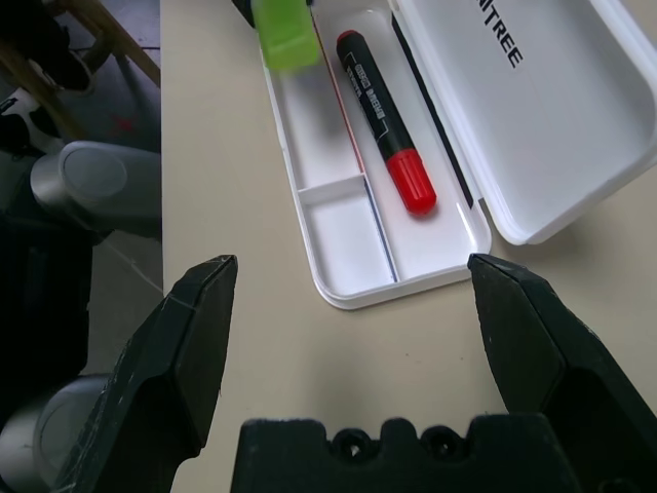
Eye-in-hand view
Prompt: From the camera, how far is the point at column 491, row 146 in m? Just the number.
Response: 0.190

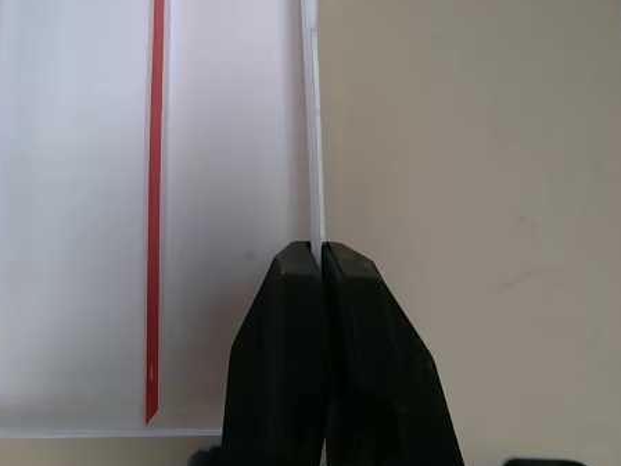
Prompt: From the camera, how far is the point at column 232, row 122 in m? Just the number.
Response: 0.139

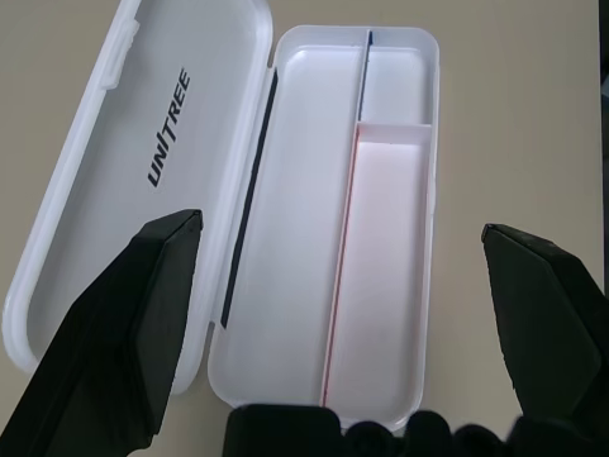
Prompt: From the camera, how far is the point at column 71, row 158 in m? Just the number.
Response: 0.151

